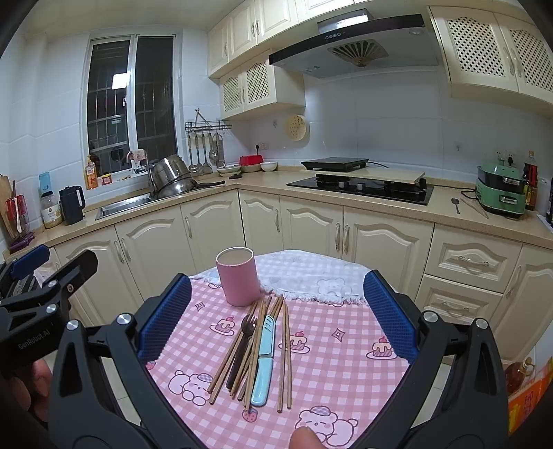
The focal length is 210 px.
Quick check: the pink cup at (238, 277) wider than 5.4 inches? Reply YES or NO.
NO.
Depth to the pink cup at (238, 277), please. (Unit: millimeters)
Approximately 412 millimeters.
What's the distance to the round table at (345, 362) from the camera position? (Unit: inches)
Approximately 10.6 inches.
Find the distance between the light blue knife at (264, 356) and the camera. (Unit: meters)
Approximately 0.295 meters.
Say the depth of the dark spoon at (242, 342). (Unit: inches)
Approximately 13.0 inches.
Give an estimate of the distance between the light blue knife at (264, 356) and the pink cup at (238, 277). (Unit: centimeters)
Approximately 16.8 centimeters.
